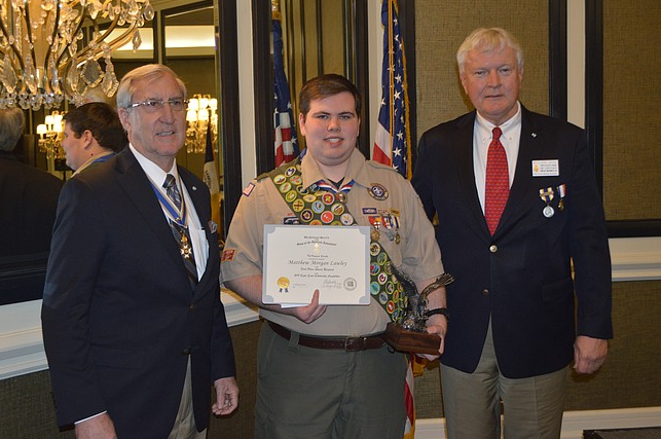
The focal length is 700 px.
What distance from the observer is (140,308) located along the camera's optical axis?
6.39 feet

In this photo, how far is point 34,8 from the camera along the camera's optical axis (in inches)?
116

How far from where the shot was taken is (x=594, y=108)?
12.8ft

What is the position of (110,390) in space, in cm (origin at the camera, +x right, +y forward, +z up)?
(-60, 193, -47)

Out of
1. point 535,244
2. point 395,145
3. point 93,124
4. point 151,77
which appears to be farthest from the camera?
point 395,145

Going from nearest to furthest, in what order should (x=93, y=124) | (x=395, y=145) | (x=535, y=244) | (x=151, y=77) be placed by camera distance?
(x=151, y=77) < (x=535, y=244) < (x=93, y=124) < (x=395, y=145)

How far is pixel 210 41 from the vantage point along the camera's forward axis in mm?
3225

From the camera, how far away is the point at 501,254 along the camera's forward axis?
8.10ft

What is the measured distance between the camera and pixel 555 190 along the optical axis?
249cm

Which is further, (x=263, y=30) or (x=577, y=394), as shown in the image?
(x=577, y=394)

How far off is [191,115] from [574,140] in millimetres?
1673

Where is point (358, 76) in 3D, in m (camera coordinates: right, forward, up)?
(0.15, 3.92, 0.80)

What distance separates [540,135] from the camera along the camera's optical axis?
8.40 feet

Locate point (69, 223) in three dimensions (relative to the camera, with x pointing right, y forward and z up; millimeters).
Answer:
(-686, 1846, -11)

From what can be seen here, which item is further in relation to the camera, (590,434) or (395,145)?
(395,145)

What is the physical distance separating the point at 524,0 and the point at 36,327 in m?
2.97

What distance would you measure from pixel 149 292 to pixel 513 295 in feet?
4.14

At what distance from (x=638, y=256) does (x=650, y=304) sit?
11.5 inches

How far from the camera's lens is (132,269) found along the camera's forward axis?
1921mm

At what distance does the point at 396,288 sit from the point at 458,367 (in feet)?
1.42

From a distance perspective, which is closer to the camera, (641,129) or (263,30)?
(263,30)

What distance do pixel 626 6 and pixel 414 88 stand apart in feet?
4.20

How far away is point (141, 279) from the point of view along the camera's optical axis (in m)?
1.94
